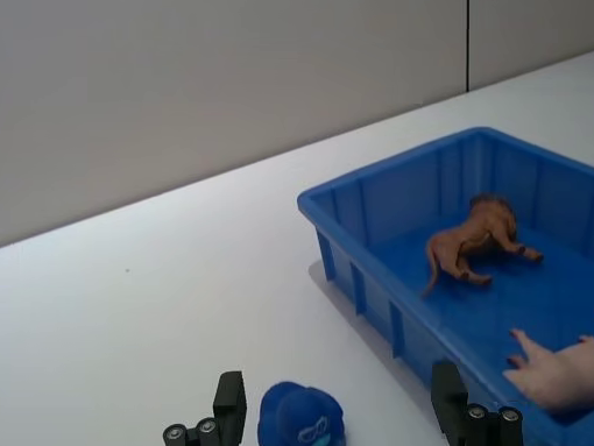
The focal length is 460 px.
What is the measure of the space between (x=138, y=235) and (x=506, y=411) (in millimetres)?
406

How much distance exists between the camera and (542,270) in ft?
1.046

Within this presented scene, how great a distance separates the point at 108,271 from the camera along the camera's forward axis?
0.433 metres

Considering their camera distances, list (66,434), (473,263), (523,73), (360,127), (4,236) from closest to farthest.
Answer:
(66,434) < (473,263) < (4,236) < (360,127) < (523,73)

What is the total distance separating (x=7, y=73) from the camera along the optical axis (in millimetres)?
454

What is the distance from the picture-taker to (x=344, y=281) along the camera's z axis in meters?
0.330

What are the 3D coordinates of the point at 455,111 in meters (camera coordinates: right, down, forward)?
(0.212, -0.149, 0.606)

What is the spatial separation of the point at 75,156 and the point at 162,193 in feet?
0.332

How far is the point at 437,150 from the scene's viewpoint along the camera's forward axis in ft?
1.193

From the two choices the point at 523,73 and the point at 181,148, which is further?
the point at 523,73

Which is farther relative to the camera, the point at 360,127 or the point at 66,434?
the point at 360,127

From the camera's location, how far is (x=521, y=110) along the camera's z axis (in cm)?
56.9

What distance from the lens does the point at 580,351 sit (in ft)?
0.742

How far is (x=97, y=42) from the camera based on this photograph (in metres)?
0.469

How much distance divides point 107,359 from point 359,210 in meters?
0.217

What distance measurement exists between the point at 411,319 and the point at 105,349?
239mm

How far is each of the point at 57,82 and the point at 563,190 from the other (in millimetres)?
474

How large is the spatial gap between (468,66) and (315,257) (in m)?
0.424

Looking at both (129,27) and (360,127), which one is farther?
(360,127)

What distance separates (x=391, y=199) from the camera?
36.7cm

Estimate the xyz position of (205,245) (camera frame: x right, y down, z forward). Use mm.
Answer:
(-87, 21, 441)

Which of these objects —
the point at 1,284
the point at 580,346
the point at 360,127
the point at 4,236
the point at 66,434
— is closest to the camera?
the point at 580,346

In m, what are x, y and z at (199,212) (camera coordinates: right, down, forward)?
(-0.104, -0.011, 0.496)
